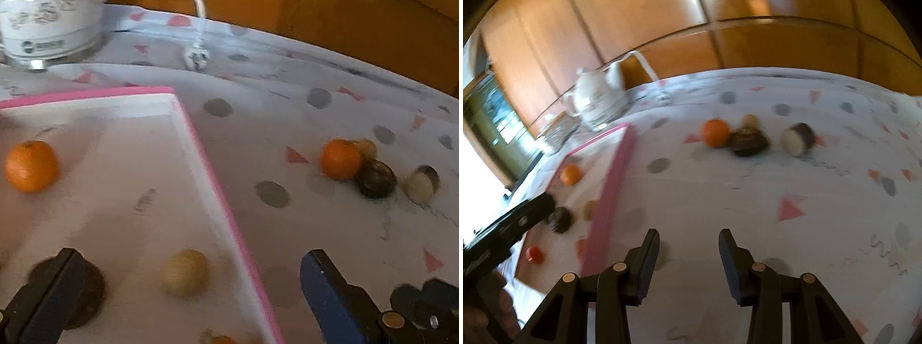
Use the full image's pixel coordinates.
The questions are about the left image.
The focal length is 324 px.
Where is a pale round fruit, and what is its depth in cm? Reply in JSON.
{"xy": [185, 273], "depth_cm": 16.7}
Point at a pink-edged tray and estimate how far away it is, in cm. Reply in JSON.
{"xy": [159, 182], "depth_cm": 24.0}
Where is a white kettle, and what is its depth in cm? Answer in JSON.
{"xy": [44, 4], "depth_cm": 31.7}
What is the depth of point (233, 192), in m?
0.243
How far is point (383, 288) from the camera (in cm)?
19.4
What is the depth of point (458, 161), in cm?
34.3
